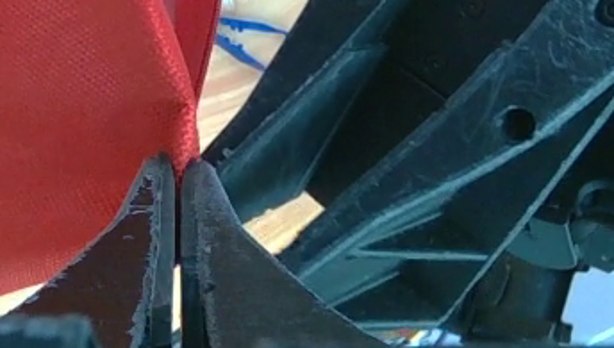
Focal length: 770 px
Input: From the camera's viewpoint, is point column 127, row 6 closer in than point column 504, row 79?
Output: Yes
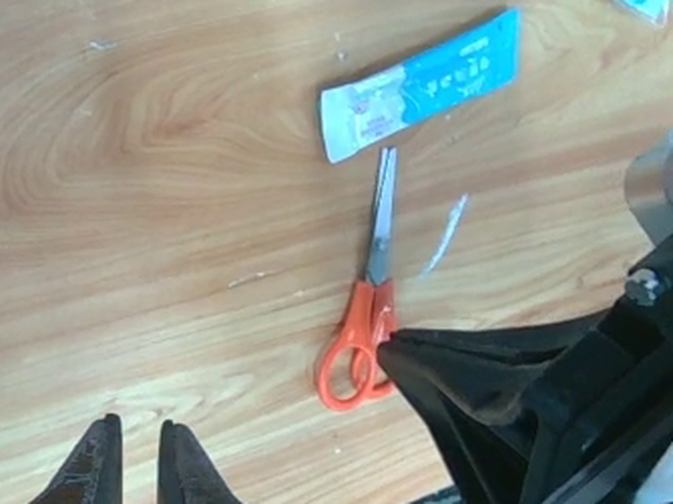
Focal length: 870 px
Input: From the camera's viewpoint, is point column 565, row 298 closer in than point column 107, row 139?
Output: No
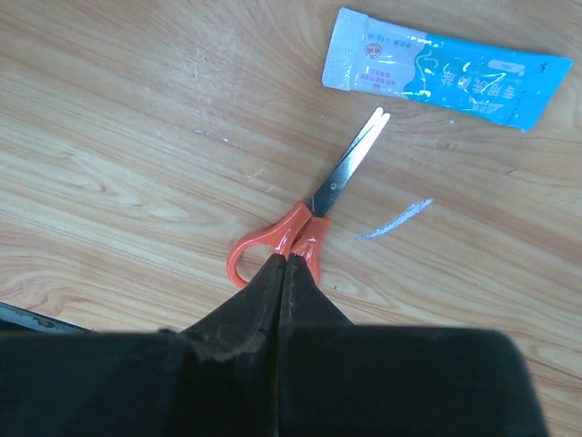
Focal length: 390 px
Input: From the camera's viewpoint, is point column 264, row 61 closer in than point column 483, row 284?
Output: Yes
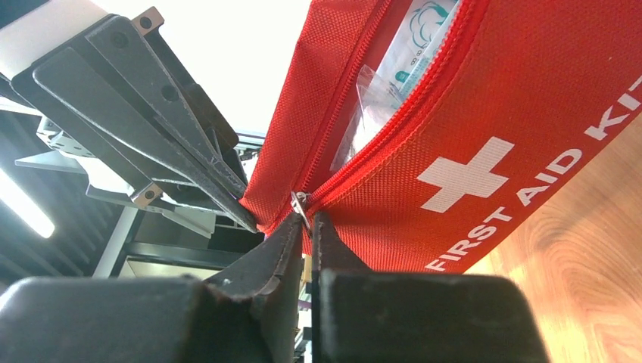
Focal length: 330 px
Input: From the camera's viewpoint, is point column 599, row 279 closer in than point column 530, row 69?
Output: No
